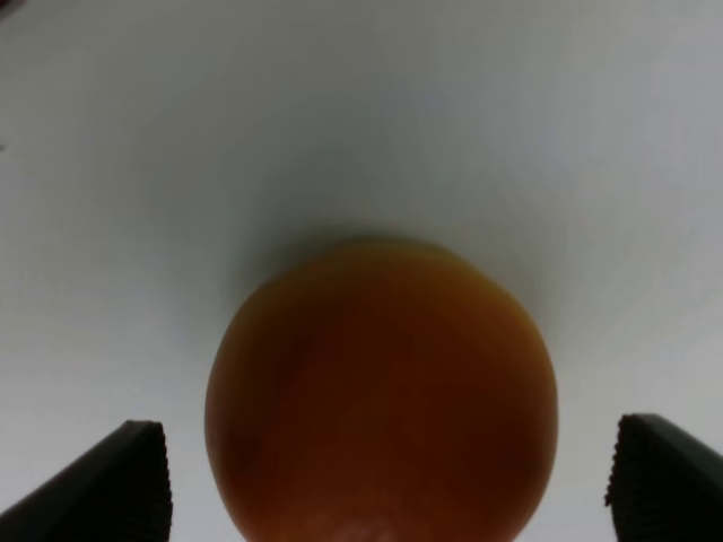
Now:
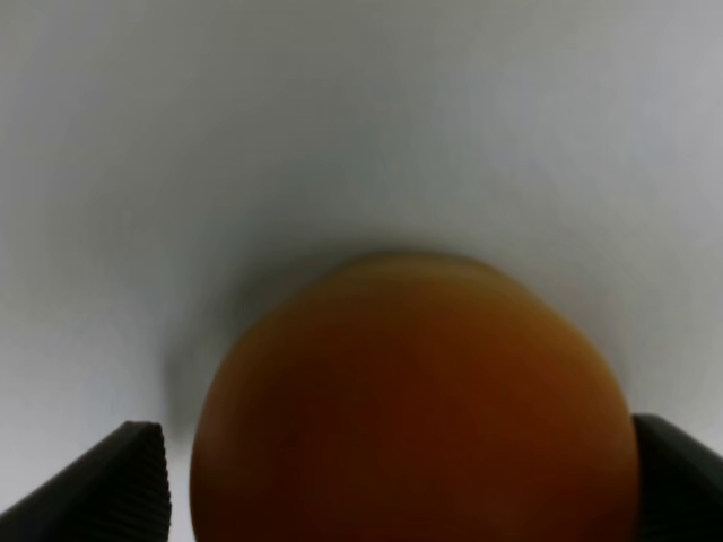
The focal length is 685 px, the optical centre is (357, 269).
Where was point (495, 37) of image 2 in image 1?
[462, 61]
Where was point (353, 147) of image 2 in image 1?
[346, 147]
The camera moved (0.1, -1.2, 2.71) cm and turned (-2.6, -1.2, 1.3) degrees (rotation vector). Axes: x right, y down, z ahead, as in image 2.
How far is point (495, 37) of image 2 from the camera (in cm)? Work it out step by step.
Match in image 1: (462, 61)
Lens distortion: small
Without the rotation = (462, 61) rotated by (2.6, 1.2, -1.3) degrees = (473, 23)
Parallax in x = 473 - 495 = -22 px
Pixels from centre = 473 - 357 = 116 px
Depth = (focal length * move right - pixels from centre * move ahead) / parallax = (685 * 0.1 - 116 * 2.71) / (-22) = (68.5 - 314.36) / (-22) = -245.86 / (-22) = 11.2 cm
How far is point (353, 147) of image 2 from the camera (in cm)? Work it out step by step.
Match in image 1: (346, 147)
Lens distortion: small
Without the rotation = (346, 147) rotated by (2.6, 1.2, -1.3) degrees = (357, 115)
Parallax in y = 115 - 147 = -32 px
Pixels from centre = 115 - 269 = -154 px
Depth = (focal length * move down - pixels from centre * move ahead) / parallax = (685 * (-1.2) - (-154) * 2.71) / (-32) = (-822 - (-417.34)) / (-32) = -404.66 / (-32) = 12.6 cm
